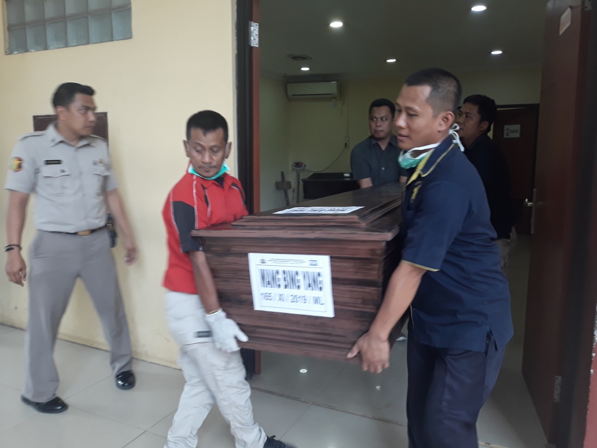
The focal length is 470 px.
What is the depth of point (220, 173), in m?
1.635
